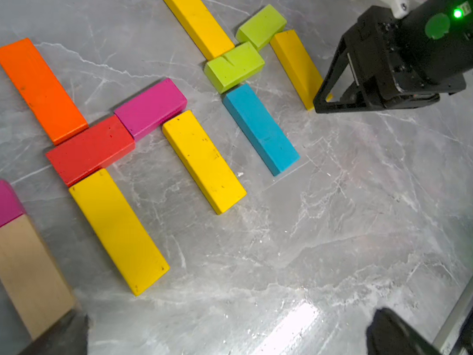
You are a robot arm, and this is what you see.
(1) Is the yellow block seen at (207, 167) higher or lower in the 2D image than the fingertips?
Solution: Higher
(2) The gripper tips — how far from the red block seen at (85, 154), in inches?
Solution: About 7.4 inches
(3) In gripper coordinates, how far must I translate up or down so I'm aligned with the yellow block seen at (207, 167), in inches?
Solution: 1.4 inches down
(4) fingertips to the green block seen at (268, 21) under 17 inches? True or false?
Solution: True
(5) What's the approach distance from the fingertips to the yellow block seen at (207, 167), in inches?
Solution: About 6.5 inches
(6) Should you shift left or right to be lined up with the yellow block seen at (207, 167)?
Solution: Left
